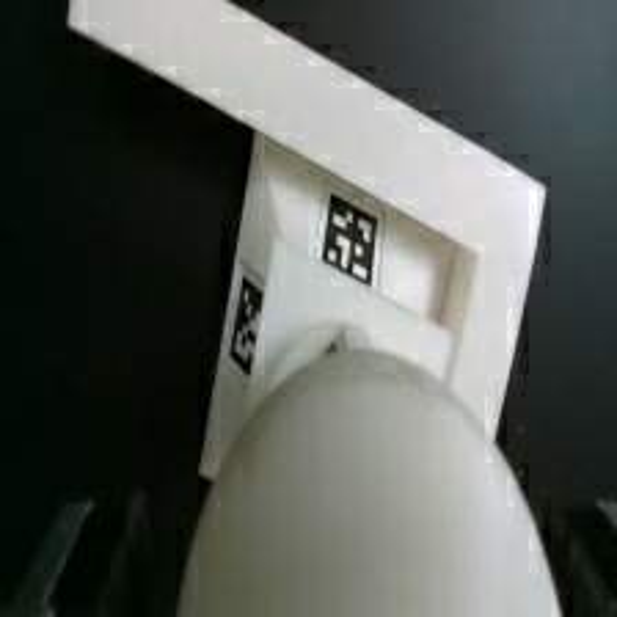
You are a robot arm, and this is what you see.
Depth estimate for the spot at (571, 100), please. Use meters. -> 0.19m
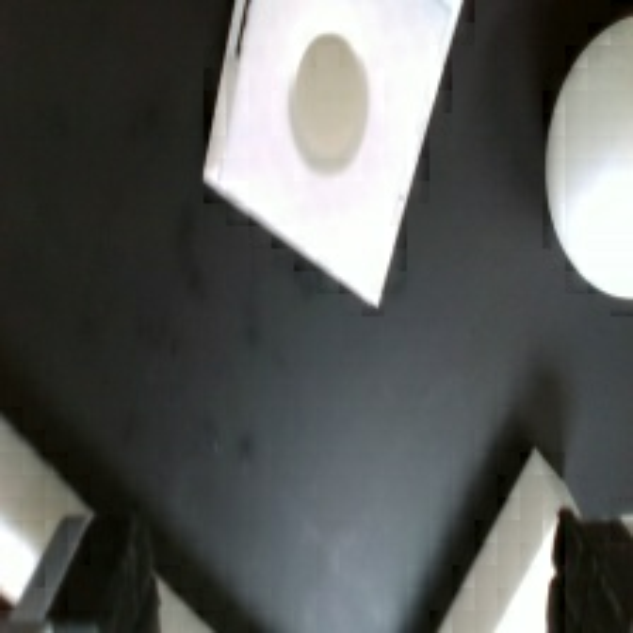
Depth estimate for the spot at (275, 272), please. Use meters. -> 0.22m
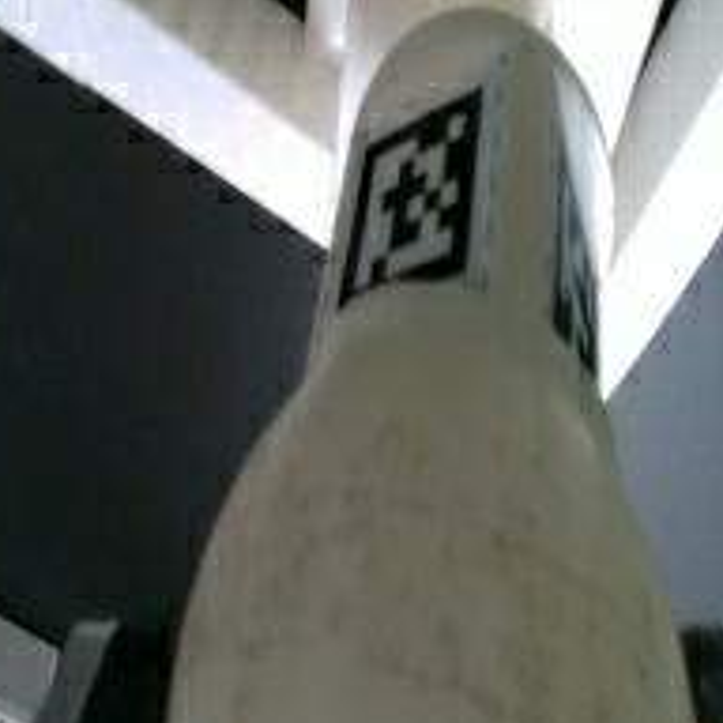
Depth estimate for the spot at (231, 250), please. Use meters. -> 0.23m
